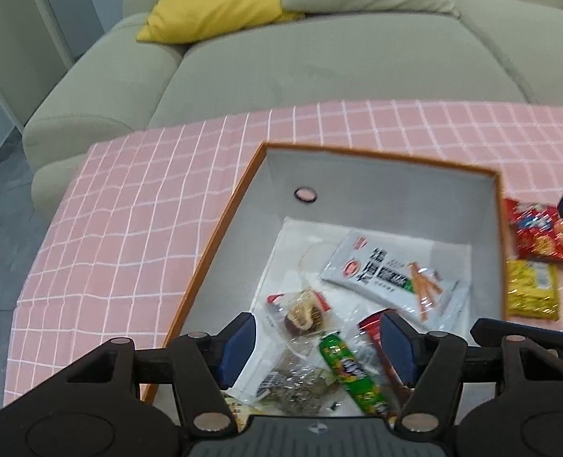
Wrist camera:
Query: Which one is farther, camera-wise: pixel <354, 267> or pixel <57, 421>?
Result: Pixel <354, 267>.
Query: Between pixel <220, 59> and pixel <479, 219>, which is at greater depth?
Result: Pixel <220, 59>.
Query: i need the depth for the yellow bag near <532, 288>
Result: 0.279 m.
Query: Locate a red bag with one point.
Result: <552, 240>
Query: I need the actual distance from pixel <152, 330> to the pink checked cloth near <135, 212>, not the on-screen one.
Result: 0.182 m.
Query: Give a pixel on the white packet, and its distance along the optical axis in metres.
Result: <392, 278>, 0.328 m
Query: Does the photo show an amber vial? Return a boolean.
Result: False
